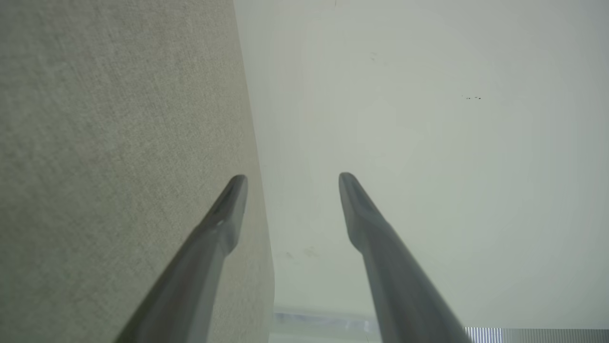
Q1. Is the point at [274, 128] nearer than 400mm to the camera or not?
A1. No

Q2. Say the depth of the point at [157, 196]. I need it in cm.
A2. It's 16.5cm away.

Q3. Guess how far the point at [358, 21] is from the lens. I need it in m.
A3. The point at [358, 21] sits about 0.495m away.

